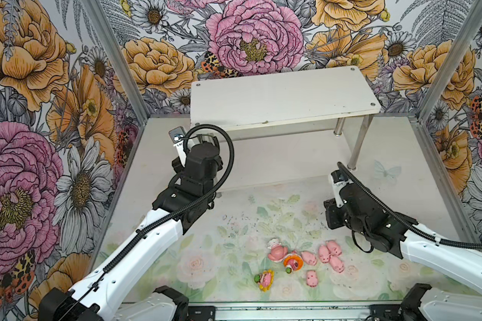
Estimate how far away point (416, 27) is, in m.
0.980
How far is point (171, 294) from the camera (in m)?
0.662
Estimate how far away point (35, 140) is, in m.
0.688
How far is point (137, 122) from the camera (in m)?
1.214
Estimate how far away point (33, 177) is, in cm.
68.3
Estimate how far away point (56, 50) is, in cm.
75.7
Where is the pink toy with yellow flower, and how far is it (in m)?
(264, 280), 0.773 m
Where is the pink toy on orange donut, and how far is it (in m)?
(292, 262), 0.814 m
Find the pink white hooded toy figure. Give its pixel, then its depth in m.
(277, 252), 0.840 m
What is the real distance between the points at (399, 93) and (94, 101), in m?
1.121
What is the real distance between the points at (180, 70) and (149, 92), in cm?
17.9
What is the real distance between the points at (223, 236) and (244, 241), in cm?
6.7
